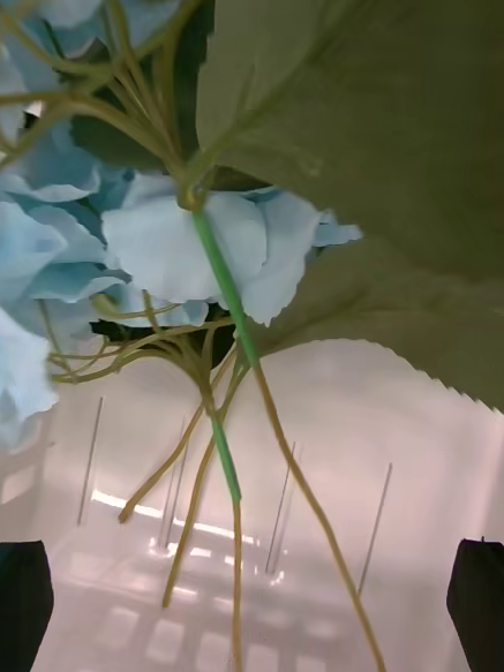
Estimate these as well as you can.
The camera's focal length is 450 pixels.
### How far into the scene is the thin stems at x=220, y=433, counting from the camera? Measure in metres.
Somewhere near 0.242 metres.

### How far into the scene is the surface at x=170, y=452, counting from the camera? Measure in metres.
Somewhere near 0.246 metres.

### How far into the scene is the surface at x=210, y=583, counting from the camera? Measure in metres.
Somewhere near 0.248 metres.

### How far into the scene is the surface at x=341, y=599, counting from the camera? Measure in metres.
Somewhere near 0.242 metres.

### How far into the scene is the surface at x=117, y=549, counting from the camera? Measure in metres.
Somewhere near 0.252 metres.

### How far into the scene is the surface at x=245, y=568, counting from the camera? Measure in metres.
Somewhere near 0.246 metres.

